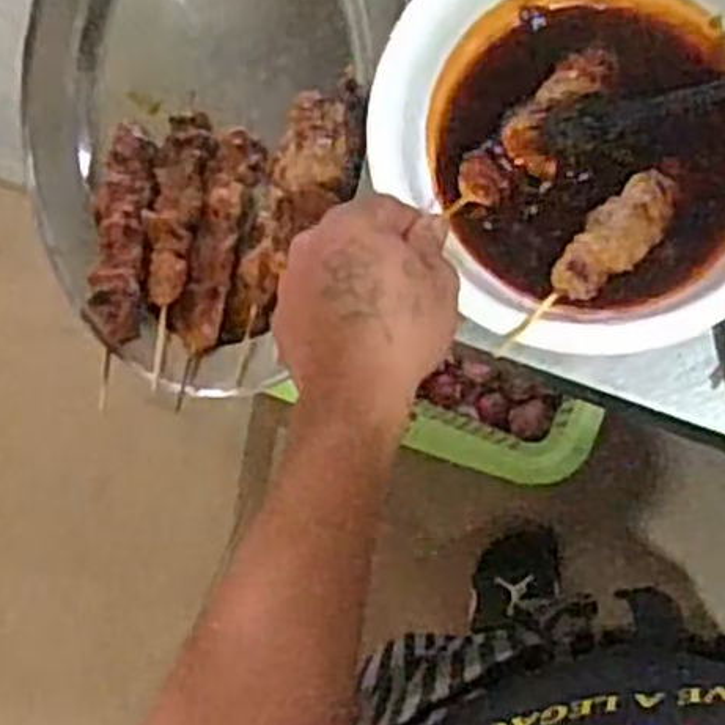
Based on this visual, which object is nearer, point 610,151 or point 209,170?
point 610,151

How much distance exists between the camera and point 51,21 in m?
0.75

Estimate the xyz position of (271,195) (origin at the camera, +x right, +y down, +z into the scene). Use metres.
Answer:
(-0.058, -0.106, 0.710)

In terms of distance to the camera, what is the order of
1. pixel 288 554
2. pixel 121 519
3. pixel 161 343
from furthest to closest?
1. pixel 121 519
2. pixel 161 343
3. pixel 288 554

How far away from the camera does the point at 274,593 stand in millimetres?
439

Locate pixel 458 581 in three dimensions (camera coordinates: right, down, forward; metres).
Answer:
(0.121, 0.277, 1.379)

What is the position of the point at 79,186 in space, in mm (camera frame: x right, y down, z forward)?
(-188, -117, 748)

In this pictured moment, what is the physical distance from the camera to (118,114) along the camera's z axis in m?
0.75

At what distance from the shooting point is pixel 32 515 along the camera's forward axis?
1.52 meters

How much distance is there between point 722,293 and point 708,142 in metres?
0.10

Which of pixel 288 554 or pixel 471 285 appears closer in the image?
pixel 288 554

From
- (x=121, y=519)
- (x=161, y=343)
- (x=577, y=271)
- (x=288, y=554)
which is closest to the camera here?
(x=288, y=554)

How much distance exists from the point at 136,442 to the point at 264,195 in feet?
2.70

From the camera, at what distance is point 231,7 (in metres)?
0.76

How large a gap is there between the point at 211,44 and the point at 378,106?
0.590 ft

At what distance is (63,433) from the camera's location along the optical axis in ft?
4.97

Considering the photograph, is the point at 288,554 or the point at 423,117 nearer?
the point at 288,554

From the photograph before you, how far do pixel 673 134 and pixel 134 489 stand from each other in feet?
3.33

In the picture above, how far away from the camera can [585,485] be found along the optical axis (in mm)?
1392

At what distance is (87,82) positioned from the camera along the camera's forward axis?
2.468 feet

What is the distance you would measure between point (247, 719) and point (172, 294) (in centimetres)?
35.4

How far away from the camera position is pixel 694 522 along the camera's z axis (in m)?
1.35

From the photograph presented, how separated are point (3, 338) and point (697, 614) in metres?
1.00
